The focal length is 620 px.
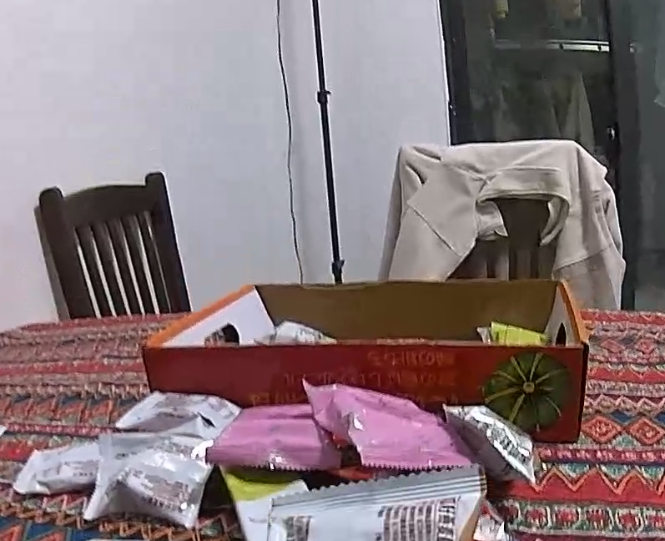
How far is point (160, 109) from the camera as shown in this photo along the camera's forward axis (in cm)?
142.9

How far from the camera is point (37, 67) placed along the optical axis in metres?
1.059

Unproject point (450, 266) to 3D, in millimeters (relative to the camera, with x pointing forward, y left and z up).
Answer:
(1385, -262, 13)

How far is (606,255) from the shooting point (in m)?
1.273

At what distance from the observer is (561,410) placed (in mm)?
382

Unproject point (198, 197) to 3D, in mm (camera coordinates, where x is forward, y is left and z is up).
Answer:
(1573, 339, 197)

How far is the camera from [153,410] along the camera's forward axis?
429 millimetres

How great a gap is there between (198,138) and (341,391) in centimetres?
134.0

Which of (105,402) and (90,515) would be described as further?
(105,402)

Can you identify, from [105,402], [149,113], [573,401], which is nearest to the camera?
[573,401]

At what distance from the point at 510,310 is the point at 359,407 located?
0.315 meters

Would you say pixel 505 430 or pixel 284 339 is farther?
pixel 284 339

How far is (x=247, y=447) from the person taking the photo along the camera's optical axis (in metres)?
0.333

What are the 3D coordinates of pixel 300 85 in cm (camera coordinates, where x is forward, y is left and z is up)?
(194.8, 10.4, 60.4)

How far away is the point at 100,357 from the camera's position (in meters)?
0.708

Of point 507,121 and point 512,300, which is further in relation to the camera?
point 507,121

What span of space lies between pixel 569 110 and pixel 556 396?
7.128ft

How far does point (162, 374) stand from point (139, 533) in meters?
0.156

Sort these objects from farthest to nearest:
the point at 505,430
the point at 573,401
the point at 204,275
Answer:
the point at 204,275
the point at 573,401
the point at 505,430

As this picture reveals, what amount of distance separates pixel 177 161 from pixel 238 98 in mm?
366

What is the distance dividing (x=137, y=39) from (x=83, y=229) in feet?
1.705

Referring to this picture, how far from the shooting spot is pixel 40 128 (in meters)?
1.068

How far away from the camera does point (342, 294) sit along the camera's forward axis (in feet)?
2.128
